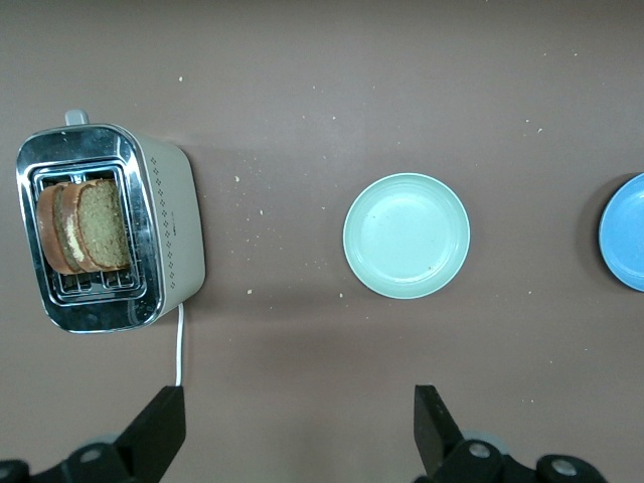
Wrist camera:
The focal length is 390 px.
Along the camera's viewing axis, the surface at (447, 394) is 67 cm out.
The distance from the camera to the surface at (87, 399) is 68 cm.
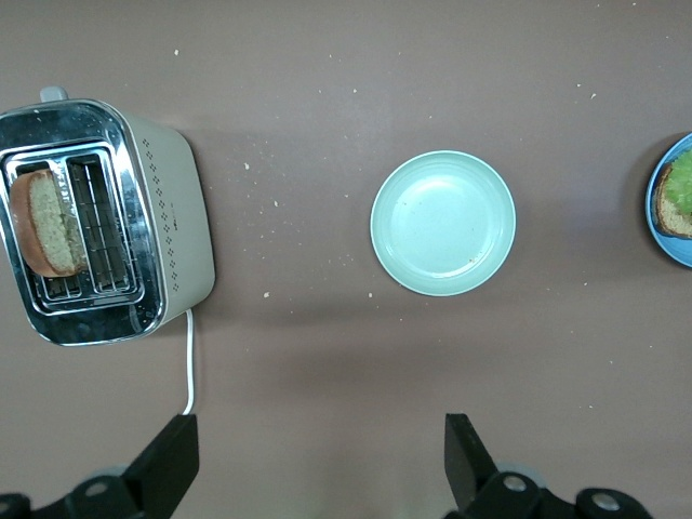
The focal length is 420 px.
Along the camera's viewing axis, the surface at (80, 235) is 42 cm out.
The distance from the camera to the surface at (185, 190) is 52 cm.
